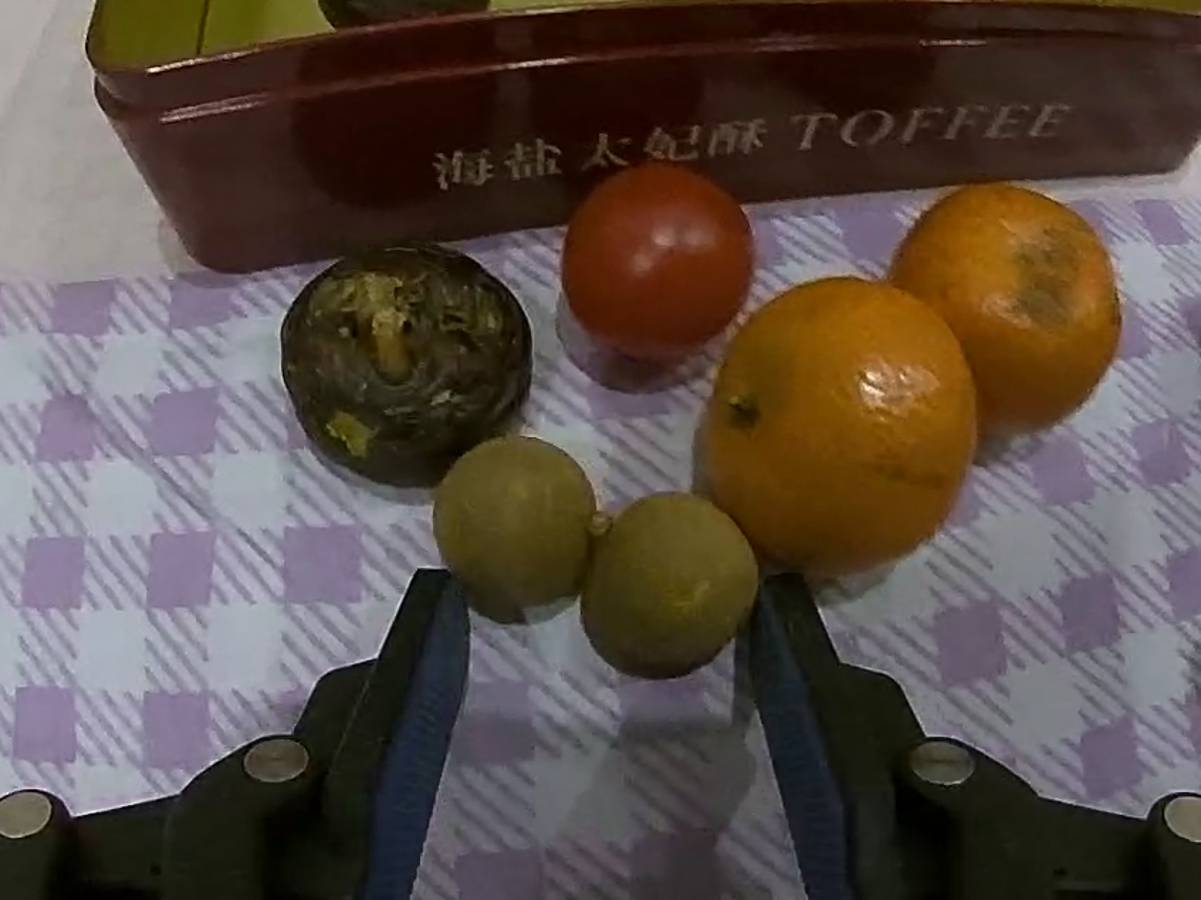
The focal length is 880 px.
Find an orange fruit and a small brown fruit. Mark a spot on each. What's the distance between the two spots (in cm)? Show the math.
Orange fruit: pixel (839, 427), depth ~ 10.7 cm
Small brown fruit: pixel (673, 569), depth ~ 11.1 cm
Gap across the image ~ 2.8 cm
Depth gap = 11.1 - 10.7 = 0.4 cm
Straight-line distance = sqrt(gap across the image**2 + depth gap**2) = sqrt(2.8**2 + 0.4**2) = 2.8 cm
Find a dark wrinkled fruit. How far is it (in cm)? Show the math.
Pixel: (405, 351)
Edge pixels: (308, 433), (499, 281)
Size in the image = sqrt((499 - 308)**2 + (433 - 281)**2) = 244 px
Real size ~ 3.7 cm
Distance = focal length * real size / size in the image = 880 * 3.7 / 244 = 13.3 cm
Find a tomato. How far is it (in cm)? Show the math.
Pixel: (657, 261)
Edge pixels: (626, 354), (687, 169)
Size in the image = sqrt((687 - 626)**2 + (354 - 169)**2) = 195 px
Real size ~ 3.1 cm
Distance = focal length * real size / size in the image = 880 * 3.1 / 195 = 14.0 cm
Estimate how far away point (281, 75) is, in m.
0.12
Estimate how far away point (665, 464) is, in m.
0.14
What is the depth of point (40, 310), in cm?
14.8
